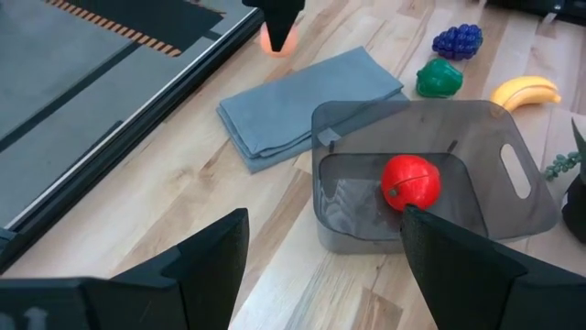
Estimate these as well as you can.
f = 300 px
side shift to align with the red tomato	99mm to the right
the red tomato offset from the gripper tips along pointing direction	169mm
